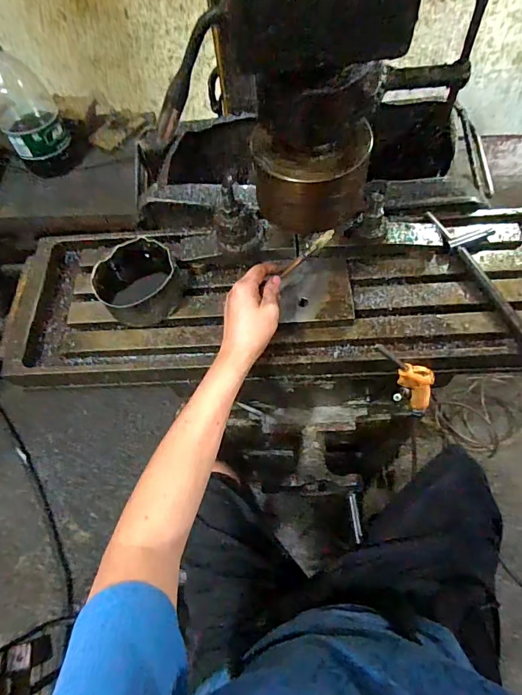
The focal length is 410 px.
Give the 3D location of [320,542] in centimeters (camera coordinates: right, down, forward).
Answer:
(17.9, 58.4, 121.9)

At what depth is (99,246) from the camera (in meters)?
0.641

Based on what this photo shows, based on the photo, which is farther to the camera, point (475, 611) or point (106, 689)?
point (475, 611)

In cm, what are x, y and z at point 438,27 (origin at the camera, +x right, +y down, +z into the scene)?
(57.1, -102.8, 134.4)

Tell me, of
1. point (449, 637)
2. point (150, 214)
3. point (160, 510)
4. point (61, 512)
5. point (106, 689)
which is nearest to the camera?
point (106, 689)

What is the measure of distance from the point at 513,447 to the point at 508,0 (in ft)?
4.539

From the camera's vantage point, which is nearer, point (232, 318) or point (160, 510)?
point (160, 510)

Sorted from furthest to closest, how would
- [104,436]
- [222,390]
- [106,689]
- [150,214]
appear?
[104,436] > [150,214] > [222,390] > [106,689]

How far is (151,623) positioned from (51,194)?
4.687 ft

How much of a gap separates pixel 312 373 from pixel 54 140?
48.40 inches

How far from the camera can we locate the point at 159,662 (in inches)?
10.58

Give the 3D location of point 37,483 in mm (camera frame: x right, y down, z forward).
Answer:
(-744, 455, 1364)

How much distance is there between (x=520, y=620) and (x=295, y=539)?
0.662 metres

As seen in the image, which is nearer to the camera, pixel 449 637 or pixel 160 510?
pixel 160 510

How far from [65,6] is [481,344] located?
1.619 m

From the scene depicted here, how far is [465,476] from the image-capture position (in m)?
0.633

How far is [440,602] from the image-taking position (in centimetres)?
52.6

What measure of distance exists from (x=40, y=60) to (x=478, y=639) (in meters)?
1.960

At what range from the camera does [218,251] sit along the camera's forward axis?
1.864 ft

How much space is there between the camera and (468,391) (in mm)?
1315

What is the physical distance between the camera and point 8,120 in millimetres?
1255

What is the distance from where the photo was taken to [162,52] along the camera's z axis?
4.714 feet

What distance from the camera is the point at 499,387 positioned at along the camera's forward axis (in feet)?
4.374
